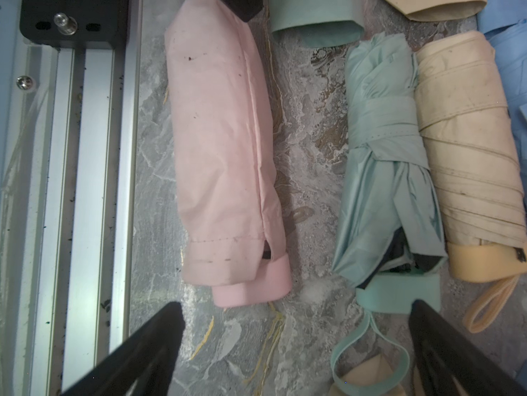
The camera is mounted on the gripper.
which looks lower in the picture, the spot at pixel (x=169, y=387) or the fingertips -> The spot at pixel (x=169, y=387).
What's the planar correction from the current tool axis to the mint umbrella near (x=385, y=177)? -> 5.6 centimeters to the right, then 2.4 centimeters up.
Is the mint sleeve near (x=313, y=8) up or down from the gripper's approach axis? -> Up.
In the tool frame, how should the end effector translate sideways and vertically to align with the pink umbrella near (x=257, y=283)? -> 2.2 centimeters to the left, then 3.1 centimeters down.
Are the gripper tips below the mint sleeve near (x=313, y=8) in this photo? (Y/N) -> Y.
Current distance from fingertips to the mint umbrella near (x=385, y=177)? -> 9.2 centimeters.
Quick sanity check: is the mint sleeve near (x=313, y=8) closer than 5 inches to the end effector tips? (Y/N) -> N.
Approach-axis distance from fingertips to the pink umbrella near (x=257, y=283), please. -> 4.2 centimeters.
